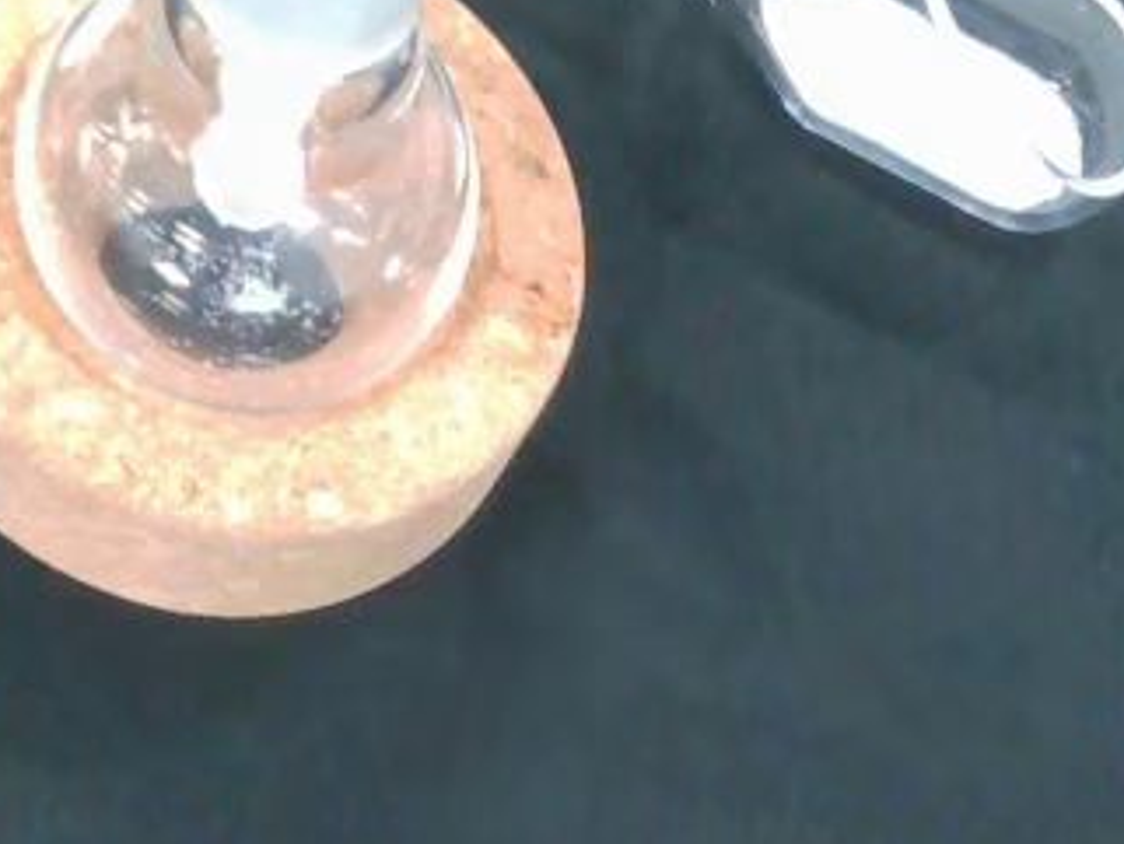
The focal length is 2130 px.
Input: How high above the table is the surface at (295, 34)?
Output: 7.6 centimetres
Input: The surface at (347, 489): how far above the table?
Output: 2.7 centimetres
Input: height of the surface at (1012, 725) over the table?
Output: 0.0 centimetres
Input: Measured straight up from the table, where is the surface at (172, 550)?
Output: 1.9 centimetres
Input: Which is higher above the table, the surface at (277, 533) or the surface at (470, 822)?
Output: the surface at (277, 533)
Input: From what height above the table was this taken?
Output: 24.4 centimetres
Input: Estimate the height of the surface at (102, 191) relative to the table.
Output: 3.6 centimetres
